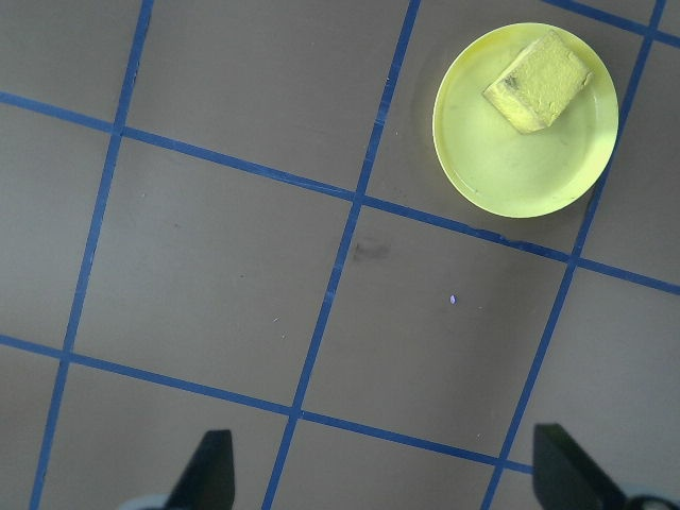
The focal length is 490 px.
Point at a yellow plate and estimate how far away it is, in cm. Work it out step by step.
Location: (517, 175)
Opposite edges: (457, 188), (593, 52)
Apparent size = sqrt((593 - 457)^2 + (188 - 52)^2) = 192 px
Real size ≈ 17.8 cm
Depth = focal length * real size / apparent size = 490 * 17.8 / 192 = 45.4 cm
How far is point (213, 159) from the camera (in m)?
0.491
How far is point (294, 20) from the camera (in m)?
0.476
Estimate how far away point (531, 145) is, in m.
0.501
